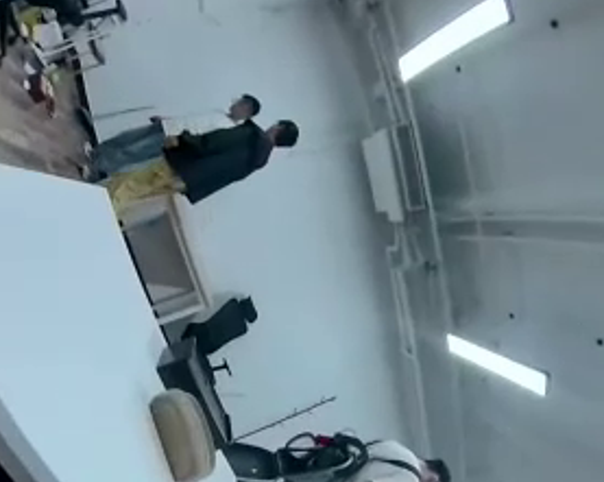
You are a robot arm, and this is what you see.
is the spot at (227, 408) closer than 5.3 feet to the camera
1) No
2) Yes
1
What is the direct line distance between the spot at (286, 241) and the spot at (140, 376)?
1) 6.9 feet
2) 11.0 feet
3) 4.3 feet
2
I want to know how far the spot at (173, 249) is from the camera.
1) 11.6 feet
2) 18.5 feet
1
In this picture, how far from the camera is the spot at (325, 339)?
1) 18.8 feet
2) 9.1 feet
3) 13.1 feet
3
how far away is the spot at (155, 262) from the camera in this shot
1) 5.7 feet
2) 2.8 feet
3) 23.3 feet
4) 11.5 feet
4
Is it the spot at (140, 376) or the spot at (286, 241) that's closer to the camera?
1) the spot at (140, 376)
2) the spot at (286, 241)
1
